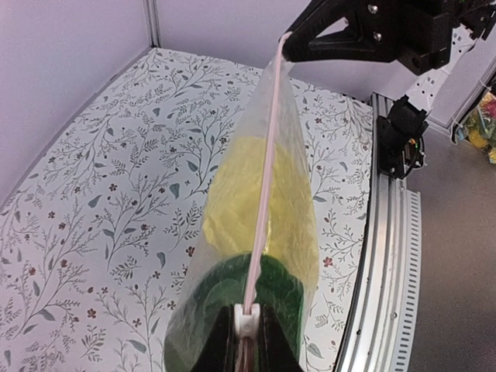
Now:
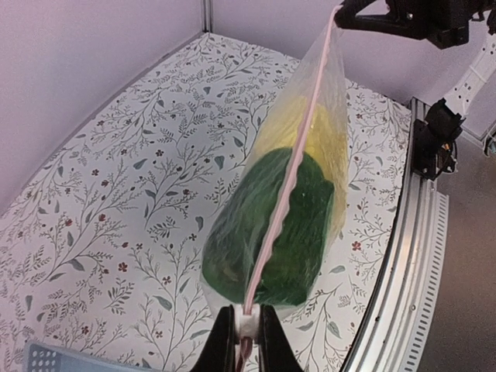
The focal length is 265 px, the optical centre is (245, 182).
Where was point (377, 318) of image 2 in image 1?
[358, 332]
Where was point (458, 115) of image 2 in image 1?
[423, 111]
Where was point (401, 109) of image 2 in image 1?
[361, 107]
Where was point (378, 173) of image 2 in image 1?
[343, 180]
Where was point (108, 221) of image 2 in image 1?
[71, 266]
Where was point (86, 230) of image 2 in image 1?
[50, 278]
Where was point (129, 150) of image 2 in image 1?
[83, 187]
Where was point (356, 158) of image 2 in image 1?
[318, 167]
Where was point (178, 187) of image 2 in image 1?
[135, 223]
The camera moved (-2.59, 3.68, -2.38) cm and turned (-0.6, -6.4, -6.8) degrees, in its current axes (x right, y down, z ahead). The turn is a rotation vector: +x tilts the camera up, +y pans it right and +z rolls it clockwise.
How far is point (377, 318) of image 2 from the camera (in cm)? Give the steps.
Match in image 1: (358, 332)
Lens distortion: too large to triangulate
Depth by eye: about 35.9 cm
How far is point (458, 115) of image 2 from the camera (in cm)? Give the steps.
Match in image 1: (423, 111)
Lens distortion: too large to triangulate
Depth by eye: about 41.3 cm
